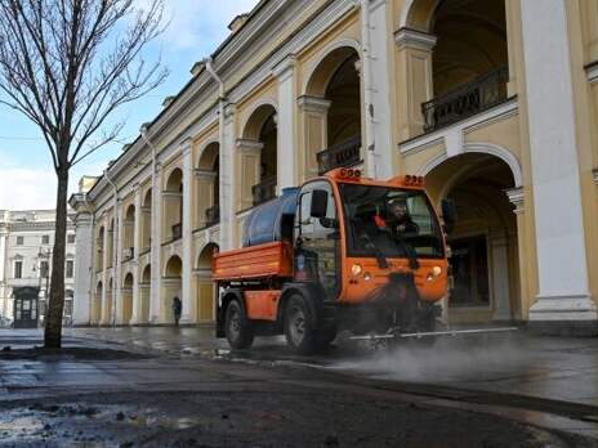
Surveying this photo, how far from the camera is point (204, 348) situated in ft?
45.7

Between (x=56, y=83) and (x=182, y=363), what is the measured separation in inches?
260

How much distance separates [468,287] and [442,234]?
515 inches

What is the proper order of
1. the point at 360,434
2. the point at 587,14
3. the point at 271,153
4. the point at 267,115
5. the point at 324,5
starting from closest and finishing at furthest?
the point at 360,434
the point at 587,14
the point at 324,5
the point at 267,115
the point at 271,153

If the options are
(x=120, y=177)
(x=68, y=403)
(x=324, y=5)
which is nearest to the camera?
(x=68, y=403)

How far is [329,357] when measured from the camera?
33.9 feet

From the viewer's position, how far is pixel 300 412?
470cm

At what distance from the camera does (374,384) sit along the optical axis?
6848 mm

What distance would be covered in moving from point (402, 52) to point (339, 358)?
32.5ft

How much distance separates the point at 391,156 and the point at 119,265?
31.2 metres

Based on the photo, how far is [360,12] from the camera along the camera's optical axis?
18.9 metres

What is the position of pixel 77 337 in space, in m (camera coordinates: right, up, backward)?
(-7.53, -3.89, -23.47)

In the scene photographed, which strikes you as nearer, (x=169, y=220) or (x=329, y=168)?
(x=329, y=168)

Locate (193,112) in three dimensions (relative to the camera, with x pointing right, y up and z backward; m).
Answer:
(-4.89, 5.19, -31.98)

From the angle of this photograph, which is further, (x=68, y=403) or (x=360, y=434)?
(x=68, y=403)

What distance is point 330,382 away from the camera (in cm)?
704

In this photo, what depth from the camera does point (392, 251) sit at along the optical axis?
10165 mm

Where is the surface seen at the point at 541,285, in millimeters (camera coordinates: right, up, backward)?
(4503, -1135, -12621)

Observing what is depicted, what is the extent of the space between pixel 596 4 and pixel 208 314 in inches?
868

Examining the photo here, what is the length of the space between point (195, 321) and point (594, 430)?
27210 millimetres

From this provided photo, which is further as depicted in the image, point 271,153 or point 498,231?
point 271,153

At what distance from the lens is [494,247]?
71.1 ft

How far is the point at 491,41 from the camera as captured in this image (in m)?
20.9
